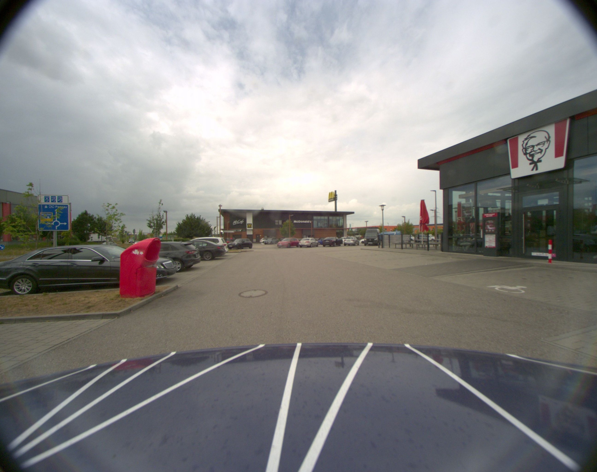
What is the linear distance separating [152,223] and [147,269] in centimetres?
2371

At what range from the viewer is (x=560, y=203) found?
28.4ft

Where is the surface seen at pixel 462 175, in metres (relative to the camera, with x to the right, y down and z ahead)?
(9.51, -3.67, 12.27)

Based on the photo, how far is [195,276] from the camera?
368 inches

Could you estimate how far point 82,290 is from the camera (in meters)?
6.39

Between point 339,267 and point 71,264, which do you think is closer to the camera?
point 71,264

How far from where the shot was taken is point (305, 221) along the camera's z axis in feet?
212

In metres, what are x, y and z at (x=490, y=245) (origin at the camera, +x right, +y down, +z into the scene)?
(9.74, 0.34, 10.69)

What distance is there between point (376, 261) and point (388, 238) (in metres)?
9.71

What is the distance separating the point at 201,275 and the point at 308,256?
801 cm

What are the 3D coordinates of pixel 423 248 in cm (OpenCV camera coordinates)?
(1068, 87, 1812)

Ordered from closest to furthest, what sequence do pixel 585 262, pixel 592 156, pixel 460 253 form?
pixel 592 156 < pixel 585 262 < pixel 460 253

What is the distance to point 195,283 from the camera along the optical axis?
25.9ft

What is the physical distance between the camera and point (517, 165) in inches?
382

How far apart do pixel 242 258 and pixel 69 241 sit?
46934 mm

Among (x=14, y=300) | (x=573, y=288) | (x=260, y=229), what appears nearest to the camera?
(x=573, y=288)

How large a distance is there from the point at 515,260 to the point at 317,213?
56.7 metres

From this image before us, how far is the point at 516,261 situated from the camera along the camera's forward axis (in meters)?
9.55

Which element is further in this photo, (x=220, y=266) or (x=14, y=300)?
(x=220, y=266)

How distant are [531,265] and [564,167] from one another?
161 inches

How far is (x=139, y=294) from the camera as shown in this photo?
5.16 meters

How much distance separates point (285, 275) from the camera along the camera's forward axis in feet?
28.5

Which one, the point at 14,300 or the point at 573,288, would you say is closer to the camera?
the point at 573,288
